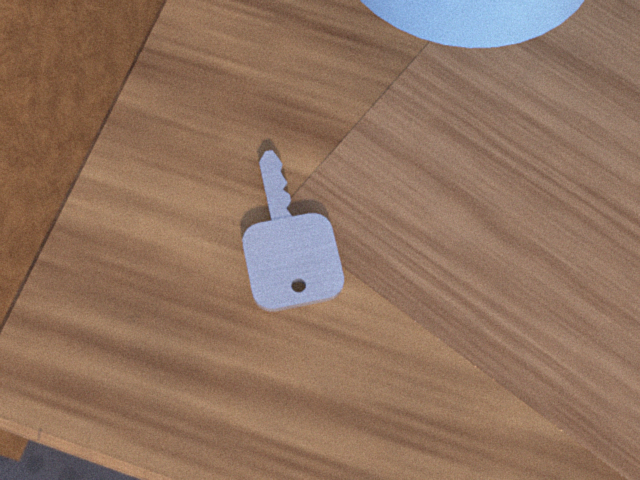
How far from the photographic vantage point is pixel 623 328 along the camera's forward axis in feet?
0.703

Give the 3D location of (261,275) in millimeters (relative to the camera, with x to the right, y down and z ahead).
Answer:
(-16, 10, 213)

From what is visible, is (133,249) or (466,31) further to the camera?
(466,31)

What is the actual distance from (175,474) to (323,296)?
5.8 cm

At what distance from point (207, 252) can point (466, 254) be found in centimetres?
7.2

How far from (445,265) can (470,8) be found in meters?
0.075

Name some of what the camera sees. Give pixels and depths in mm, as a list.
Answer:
- key (290,250): 216 mm

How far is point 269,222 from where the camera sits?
219mm

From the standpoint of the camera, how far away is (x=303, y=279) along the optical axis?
0.213 meters

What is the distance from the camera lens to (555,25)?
249mm

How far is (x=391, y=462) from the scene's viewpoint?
0.200m

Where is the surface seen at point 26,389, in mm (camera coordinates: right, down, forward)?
(-75, 38, 203)

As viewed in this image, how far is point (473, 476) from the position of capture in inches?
7.84

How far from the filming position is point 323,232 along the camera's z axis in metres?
0.218

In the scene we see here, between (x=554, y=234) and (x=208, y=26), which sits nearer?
(x=554, y=234)

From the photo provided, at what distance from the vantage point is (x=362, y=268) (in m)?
0.218

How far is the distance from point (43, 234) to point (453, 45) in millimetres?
562
